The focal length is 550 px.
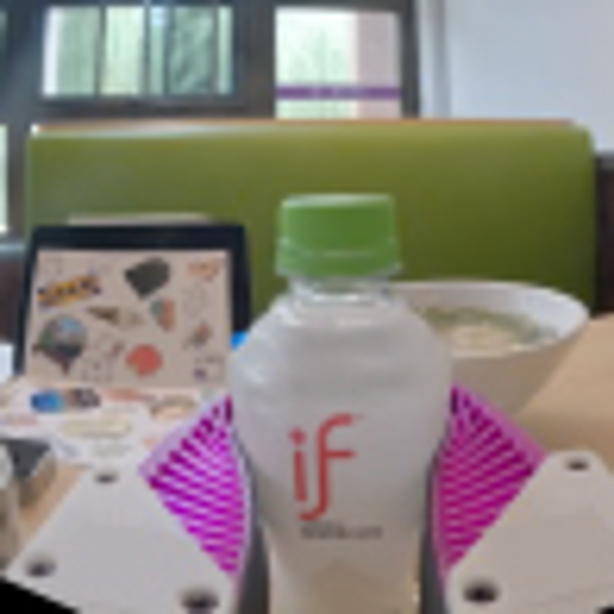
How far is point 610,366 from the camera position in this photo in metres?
0.480

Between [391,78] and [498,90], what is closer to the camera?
[498,90]

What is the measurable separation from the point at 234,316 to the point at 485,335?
9.96 inches

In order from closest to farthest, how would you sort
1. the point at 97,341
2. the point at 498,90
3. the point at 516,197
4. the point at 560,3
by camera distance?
1. the point at 97,341
2. the point at 516,197
3. the point at 560,3
4. the point at 498,90

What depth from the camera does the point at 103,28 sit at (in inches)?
102.73

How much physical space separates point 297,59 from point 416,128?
2.053 metres

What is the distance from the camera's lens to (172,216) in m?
1.105

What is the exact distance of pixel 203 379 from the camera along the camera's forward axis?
0.525 meters

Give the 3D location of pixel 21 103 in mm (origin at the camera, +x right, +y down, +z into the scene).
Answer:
(-1610, -1030, 2597)

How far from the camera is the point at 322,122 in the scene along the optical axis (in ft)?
3.702

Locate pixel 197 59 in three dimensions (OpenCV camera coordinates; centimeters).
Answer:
(-62.9, -134.1, 277.7)

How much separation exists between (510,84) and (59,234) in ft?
6.926

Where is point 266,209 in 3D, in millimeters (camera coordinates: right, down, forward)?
(-85, -199, 1127)

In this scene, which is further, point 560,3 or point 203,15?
point 203,15

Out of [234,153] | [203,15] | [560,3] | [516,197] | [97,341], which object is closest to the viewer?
[97,341]

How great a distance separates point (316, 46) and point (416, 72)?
0.632m

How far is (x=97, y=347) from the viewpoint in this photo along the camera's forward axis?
20.77 inches

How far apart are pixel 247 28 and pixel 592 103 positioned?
2006 mm

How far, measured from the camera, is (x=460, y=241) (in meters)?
1.196

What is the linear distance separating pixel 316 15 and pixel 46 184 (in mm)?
2385

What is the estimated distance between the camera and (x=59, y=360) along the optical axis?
0.518m

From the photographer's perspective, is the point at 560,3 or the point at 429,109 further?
the point at 429,109

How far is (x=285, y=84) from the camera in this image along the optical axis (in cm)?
292.6
